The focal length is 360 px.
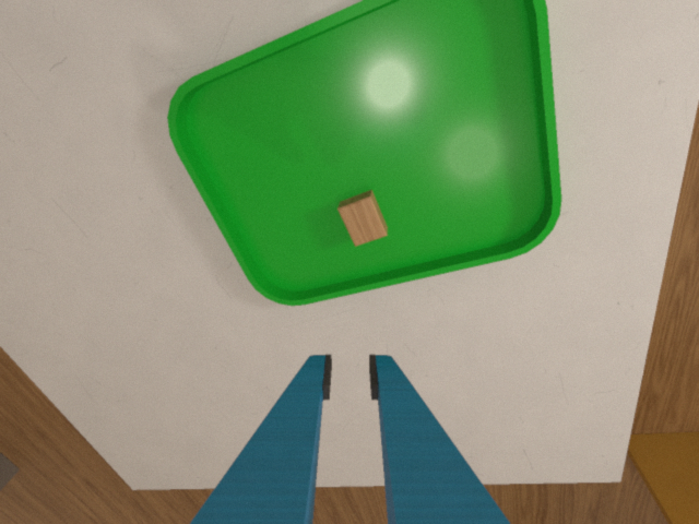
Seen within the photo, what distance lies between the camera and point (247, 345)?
1.207 feet

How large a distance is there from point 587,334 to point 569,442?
15.3 cm

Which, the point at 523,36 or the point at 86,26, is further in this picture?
the point at 86,26

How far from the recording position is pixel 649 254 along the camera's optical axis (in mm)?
271

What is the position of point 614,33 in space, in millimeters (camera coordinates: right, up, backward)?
(154, 133, -207)

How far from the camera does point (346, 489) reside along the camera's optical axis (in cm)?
184.4

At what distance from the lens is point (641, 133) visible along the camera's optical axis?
231 mm

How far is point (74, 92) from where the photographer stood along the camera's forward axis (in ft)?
0.851

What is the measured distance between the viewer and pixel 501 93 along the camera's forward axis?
226 mm

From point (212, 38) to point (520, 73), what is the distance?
0.197 meters

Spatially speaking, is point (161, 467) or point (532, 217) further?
point (161, 467)

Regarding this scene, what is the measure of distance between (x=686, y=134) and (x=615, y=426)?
0.953 feet

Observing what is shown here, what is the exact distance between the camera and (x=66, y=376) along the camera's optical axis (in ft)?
1.404

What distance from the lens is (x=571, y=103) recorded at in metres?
0.227

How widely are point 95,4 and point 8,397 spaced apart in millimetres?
2340

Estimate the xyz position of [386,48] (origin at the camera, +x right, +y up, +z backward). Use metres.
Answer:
(0.023, 0.132, -0.221)

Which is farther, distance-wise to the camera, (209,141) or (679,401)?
(679,401)
